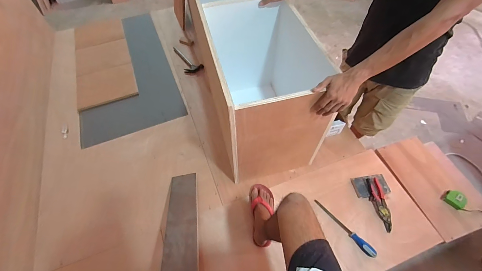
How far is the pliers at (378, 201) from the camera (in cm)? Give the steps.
Edges: (370, 178), (388, 233)
True span parallel to the image plane ~ 26.5 cm
Apparent span = sqrt((388 - 370)**2 + (233 - 178)**2) = 58 px
Focal length ~ 240 px
Distance from the camera = focal length * true span / apparent span = 240 * 26.5 / 58 = 109.7 cm
